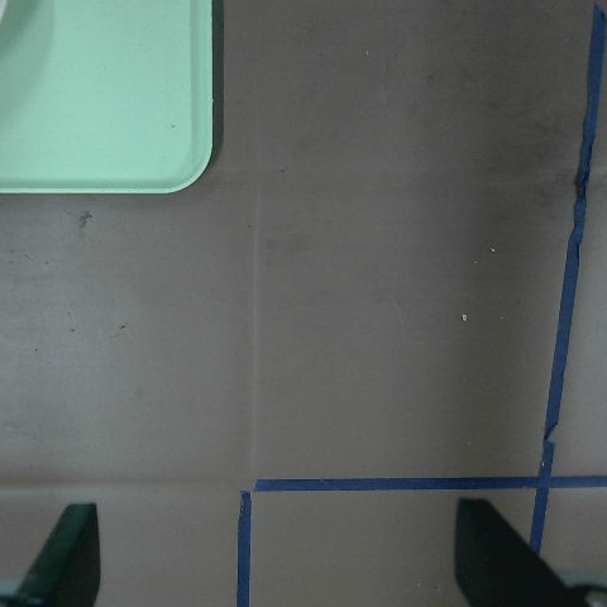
How close are the fingertips to the light-green tray at pixel (85,98), distance-wise?
around 320 mm
